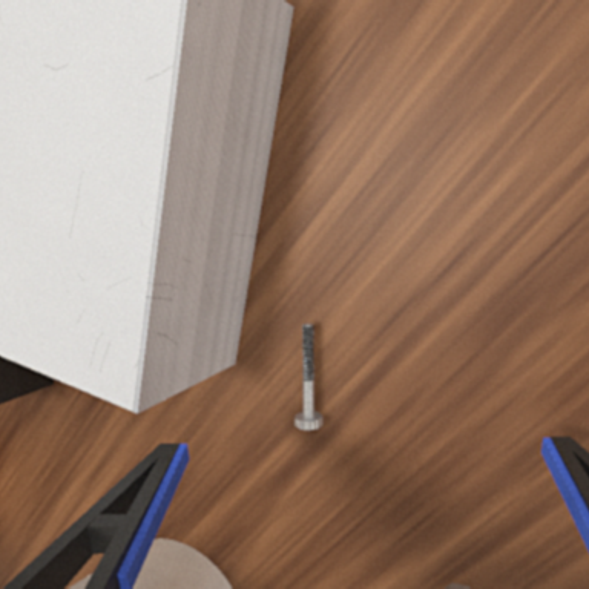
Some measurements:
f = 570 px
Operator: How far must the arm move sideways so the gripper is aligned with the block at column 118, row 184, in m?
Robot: 0.049 m left to line up with the block at column 118, row 184.
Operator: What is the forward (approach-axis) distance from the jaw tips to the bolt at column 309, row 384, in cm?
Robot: 2.5 cm ahead.
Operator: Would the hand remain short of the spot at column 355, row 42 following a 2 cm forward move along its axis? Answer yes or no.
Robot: yes
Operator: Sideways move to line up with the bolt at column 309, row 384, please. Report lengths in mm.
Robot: Roughly 14 mm left for the bolt at column 309, row 384.
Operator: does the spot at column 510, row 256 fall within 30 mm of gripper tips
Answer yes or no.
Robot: no
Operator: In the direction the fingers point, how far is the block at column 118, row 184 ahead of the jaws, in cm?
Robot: About 1.1 cm along the axis.
